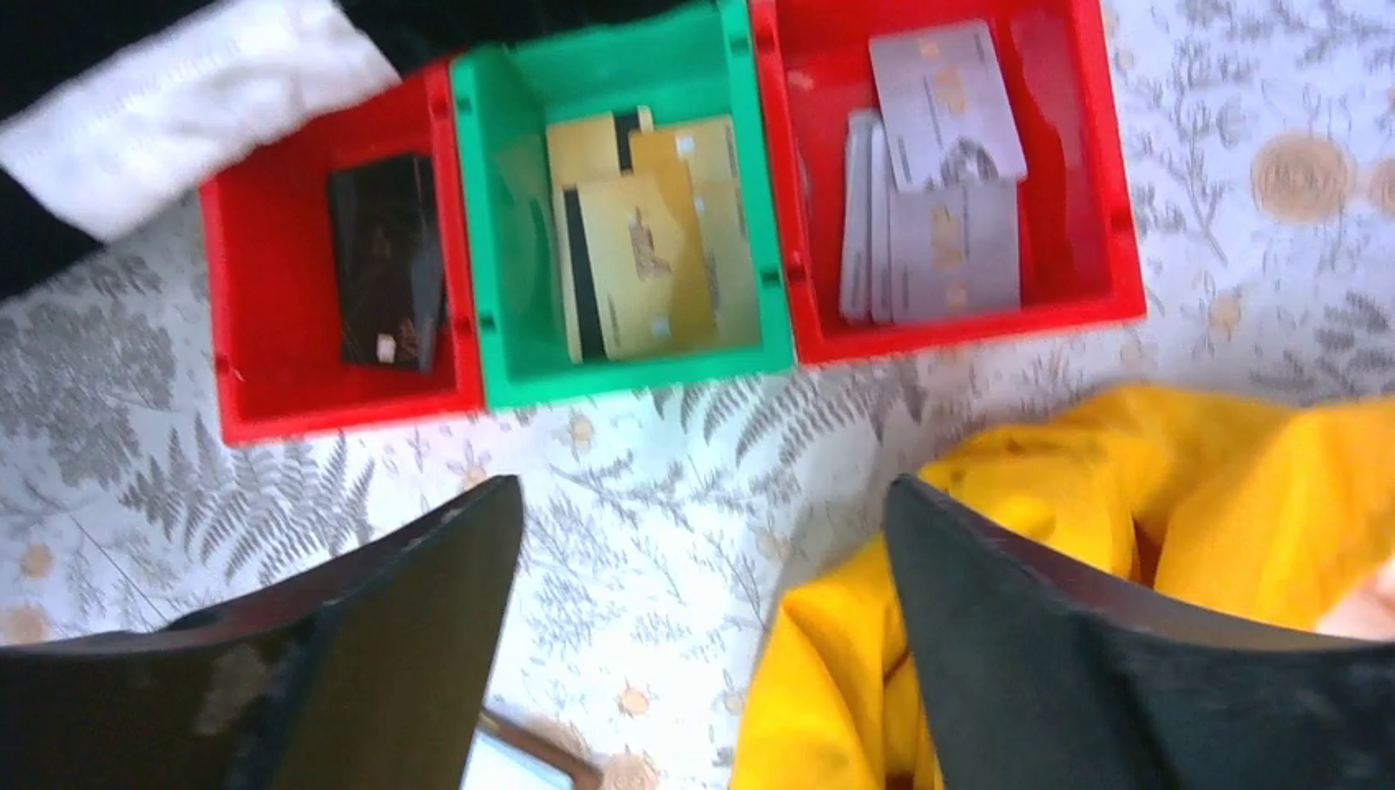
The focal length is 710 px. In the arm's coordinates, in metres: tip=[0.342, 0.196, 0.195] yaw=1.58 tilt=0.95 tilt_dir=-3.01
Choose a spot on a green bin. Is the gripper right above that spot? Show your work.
Green bin: at (593, 377)
Spot straight below the gripper: (773, 465)
Gap right in the picture: about -0.062 m
Gap up in the picture: about 0.036 m
Picture right, in the arm's axes = (cos(yaw), sin(yaw)) = (cos(1.58), sin(1.58)) = (-0.009, 1.000)
Picture up, in the arm's axes = (-sin(yaw), cos(yaw)) = (-1.000, -0.009)
Move = gap right * picture right + gap up * picture up = -0.062 * (-0.009, 1.000) + 0.036 * (-1.000, -0.009) = (-0.035, -0.062) m
New position = tip + move = (0.342, 0.196) + (-0.035, -0.062) = (0.307, 0.134) m
Length of the move = sqrt((-0.035)^2 + (-0.062)^2) = 0.071 m
Lined up (within 0.02 m)? 0.071 >= 0.02, so no
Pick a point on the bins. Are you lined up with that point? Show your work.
Bins: at (642, 264)
Spot straight below the gripper: (773, 465)
Gap right in the picture: about -0.061 m
Gap up in the picture: about 0.097 m
Picture right, in the arm's axes = (cos(yaw), sin(yaw)) = (cos(1.58), sin(1.58)) = (-0.009, 1.000)
Picture up, in the arm's axes = (-sin(yaw), cos(yaw)) = (-1.000, -0.009)
Move = gap right * picture right + gap up * picture up = -0.061 * (-0.009, 1.000) + 0.097 * (-1.000, -0.009) = (-0.096, -0.062) m
New position = tip + move = (0.342, 0.196) + (-0.096, -0.062) = (0.246, 0.134) m
Length of the move = sqrt((-0.096)^2 + (-0.062)^2) = 0.114 m
Lined up (within 0.02 m)? 0.114 >= 0.02, so no
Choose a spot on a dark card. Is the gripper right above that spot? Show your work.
Dark card: at (389, 265)
Spot straight below the gripper: (773, 465)
Gap right in the picture: about -0.191 m
Gap up in the picture: about 0.101 m
Picture right, in the arm's axes = (cos(yaw), sin(yaw)) = (cos(1.58), sin(1.58)) = (-0.009, 1.000)
Picture up, in the arm's axes = (-sin(yaw), cos(yaw)) = (-1.000, -0.009)
Move = gap right * picture right + gap up * picture up = -0.191 * (-0.009, 1.000) + 0.101 * (-1.000, -0.009) = (-0.099, -0.192) m
New position = tip + move = (0.342, 0.196) + (-0.099, -0.192) = (0.243, 0.004) m
Length of the move = sqrt((-0.099)^2 + (-0.192)^2) = 0.216 m
Lined up (within 0.02 m)? 0.216 >= 0.02, so no
